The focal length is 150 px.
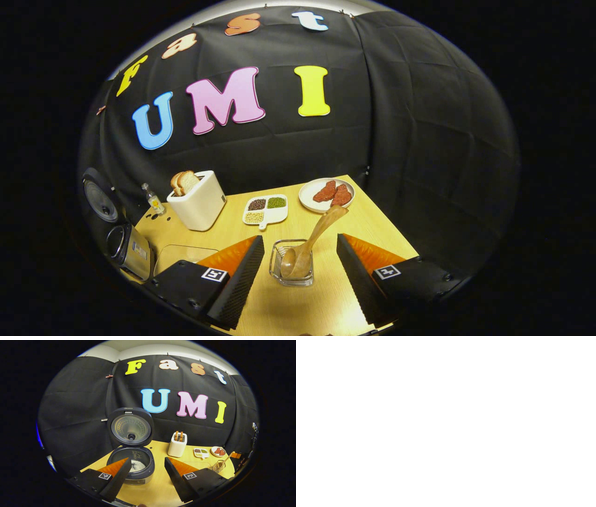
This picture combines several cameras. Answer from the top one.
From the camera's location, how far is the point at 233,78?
523mm

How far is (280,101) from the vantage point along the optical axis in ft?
2.058

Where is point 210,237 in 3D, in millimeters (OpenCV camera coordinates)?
(-287, 255, 381)

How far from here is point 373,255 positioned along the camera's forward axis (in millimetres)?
86

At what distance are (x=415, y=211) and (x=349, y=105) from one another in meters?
0.759

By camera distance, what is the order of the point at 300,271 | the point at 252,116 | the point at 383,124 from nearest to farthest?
the point at 300,271 → the point at 252,116 → the point at 383,124

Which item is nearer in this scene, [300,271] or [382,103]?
[300,271]

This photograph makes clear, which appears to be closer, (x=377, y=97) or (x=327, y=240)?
(x=327, y=240)

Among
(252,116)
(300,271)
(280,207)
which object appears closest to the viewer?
(300,271)

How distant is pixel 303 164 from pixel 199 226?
0.573 metres

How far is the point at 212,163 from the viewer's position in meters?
0.651

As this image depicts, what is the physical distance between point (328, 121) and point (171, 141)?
807 millimetres

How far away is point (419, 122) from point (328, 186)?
0.579 m

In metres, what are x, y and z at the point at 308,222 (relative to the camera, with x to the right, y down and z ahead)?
(0.031, 0.184, 0.422)

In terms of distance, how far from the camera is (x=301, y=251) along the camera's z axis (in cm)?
22.4

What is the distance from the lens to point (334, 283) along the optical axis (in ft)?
0.714

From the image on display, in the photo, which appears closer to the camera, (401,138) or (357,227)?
(357,227)

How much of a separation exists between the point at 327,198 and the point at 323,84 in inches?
23.71

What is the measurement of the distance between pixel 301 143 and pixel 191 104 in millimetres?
589

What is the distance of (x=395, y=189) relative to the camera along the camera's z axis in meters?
0.741

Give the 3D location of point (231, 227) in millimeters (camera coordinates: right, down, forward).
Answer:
(-218, 220, 429)

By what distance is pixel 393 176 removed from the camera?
739 mm

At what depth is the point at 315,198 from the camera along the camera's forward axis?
0.517 m
